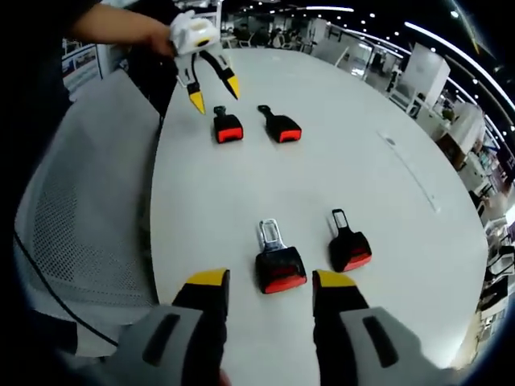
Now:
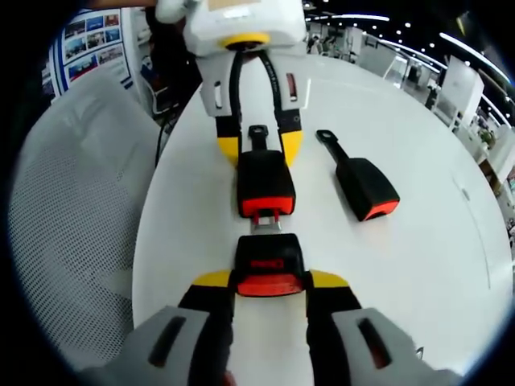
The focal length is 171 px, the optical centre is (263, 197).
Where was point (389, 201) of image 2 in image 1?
[293, 129]
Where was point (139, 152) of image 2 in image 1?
[148, 125]
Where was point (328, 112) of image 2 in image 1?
[269, 95]
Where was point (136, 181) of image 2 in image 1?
[148, 141]
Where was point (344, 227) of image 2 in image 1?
[269, 146]
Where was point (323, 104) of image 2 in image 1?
[267, 90]
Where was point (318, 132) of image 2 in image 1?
[258, 106]
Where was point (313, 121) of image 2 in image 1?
[257, 101]
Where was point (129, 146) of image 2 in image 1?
[142, 121]
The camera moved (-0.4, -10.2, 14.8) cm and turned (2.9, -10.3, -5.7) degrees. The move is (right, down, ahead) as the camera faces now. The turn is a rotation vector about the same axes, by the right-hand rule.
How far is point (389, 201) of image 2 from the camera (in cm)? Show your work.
Same point in image 1: (293, 129)
Lens distortion: too large to triangulate
Depth ~ 13.0 cm
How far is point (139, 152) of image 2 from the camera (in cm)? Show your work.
Same point in image 1: (148, 125)
Lens distortion: too large to triangulate
Depth ~ 19.4 cm
